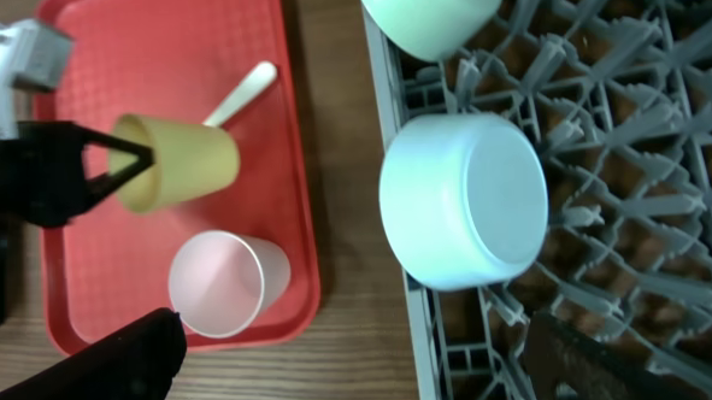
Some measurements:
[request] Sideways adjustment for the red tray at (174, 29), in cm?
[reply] 18.9 left
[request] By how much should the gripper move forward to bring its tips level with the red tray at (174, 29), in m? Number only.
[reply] 0.369
